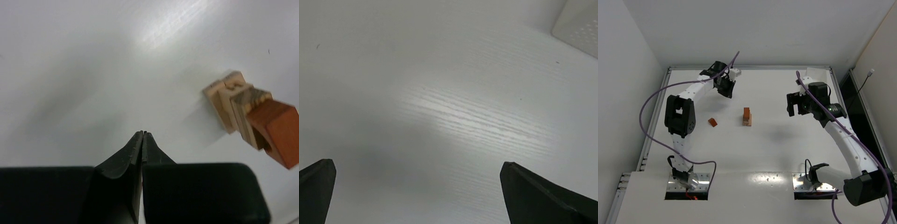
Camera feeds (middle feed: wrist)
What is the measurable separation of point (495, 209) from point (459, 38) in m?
0.214

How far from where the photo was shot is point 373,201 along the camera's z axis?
346mm

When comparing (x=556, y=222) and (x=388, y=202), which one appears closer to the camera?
(x=556, y=222)

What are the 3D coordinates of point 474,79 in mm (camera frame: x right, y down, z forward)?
(31, -40, 361)

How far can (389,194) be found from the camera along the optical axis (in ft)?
1.142

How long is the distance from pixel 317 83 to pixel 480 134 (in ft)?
0.685

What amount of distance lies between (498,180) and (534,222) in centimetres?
25.8

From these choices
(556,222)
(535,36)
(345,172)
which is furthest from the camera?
(535,36)

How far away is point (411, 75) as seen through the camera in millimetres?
355

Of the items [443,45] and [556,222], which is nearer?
[556,222]

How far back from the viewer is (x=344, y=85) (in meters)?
0.348

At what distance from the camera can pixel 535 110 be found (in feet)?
1.201

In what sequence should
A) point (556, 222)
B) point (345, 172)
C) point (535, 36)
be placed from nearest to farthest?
point (556, 222)
point (345, 172)
point (535, 36)

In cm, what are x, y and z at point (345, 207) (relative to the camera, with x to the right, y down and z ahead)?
(-12.7, 11.7, 34.3)

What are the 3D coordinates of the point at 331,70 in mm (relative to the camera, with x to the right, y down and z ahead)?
(-143, -50, 347)

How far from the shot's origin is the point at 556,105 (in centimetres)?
36.8

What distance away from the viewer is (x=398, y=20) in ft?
1.167

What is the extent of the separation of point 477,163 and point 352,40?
215mm

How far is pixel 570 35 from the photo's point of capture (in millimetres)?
351

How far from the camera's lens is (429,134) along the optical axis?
354 millimetres

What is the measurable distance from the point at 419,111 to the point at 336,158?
11.6 cm

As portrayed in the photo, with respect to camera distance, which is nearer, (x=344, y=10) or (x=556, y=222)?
(x=556, y=222)

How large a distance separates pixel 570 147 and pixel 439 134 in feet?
0.529
